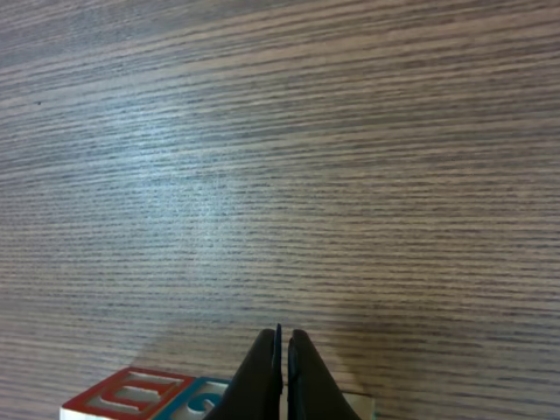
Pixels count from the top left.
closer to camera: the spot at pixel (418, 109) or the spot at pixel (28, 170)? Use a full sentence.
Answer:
Between the spot at pixel (418, 109) and the spot at pixel (28, 170), the one that comes first in depth is the spot at pixel (418, 109).
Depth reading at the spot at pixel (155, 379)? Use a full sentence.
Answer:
The spot at pixel (155, 379) appears at a camera distance of 13.1 centimeters.
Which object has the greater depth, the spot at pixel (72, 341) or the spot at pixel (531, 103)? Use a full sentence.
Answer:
Of the spot at pixel (72, 341) and the spot at pixel (531, 103), the one farther from the camera is the spot at pixel (72, 341).
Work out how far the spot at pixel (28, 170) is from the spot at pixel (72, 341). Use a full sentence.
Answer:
A string stretched from the spot at pixel (28, 170) to the spot at pixel (72, 341) would measure 7.1 centimeters.
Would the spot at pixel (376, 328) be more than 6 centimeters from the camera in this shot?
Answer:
Yes
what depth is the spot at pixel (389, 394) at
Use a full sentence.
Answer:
The spot at pixel (389, 394) lies at roughly 11.3 centimeters from the camera.
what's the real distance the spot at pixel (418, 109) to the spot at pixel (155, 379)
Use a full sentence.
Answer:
In the real scene, the spot at pixel (418, 109) and the spot at pixel (155, 379) are separated by 12.3 centimeters, point to point.
